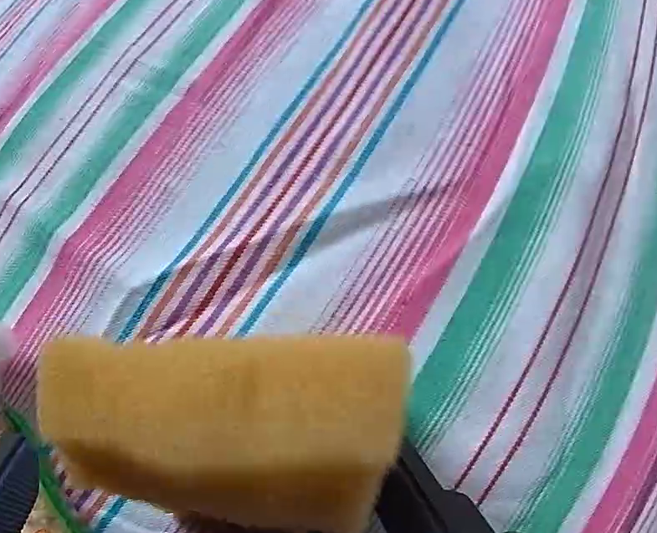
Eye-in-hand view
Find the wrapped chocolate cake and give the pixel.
I can't tell, because I don't see any wrapped chocolate cake.
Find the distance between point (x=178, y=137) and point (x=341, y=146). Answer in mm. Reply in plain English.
The distance of point (x=178, y=137) from point (x=341, y=146) is about 57 mm.
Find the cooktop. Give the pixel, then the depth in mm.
I don't see any cooktop in this image.
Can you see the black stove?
nope
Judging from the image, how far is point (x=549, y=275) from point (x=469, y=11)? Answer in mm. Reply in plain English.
Point (x=549, y=275) and point (x=469, y=11) are 105 mm apart.
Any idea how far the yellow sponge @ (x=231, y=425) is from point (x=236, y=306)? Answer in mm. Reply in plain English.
The yellow sponge @ (x=231, y=425) and point (x=236, y=306) sit about 67 mm from each other.
